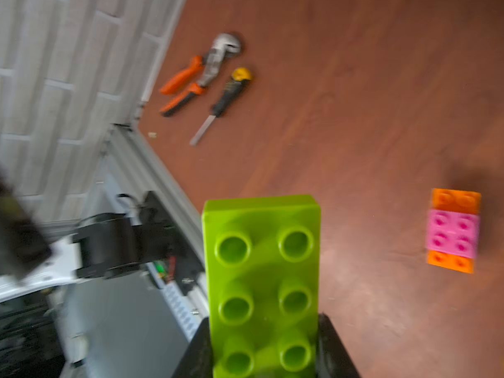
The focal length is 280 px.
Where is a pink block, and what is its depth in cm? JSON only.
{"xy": [451, 236], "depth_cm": 22.9}
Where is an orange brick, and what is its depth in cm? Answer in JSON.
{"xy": [460, 201], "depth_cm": 23.8}
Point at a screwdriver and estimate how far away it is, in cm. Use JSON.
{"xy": [241, 75], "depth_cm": 41.4}
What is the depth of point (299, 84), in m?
0.379
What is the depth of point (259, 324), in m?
0.081
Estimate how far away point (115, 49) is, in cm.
57.3
